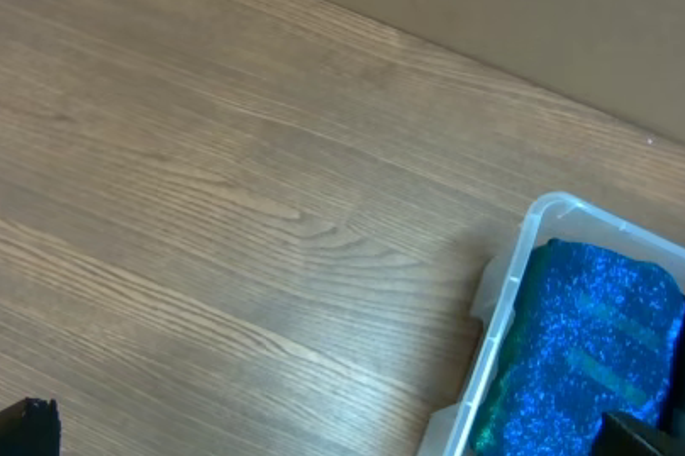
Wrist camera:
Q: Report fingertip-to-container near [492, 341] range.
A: 34.0cm.
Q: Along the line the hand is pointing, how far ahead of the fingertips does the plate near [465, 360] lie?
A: I can't answer that: there isn't a plate in the photo.
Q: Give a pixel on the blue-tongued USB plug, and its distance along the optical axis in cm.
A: I can't spot any blue-tongued USB plug.
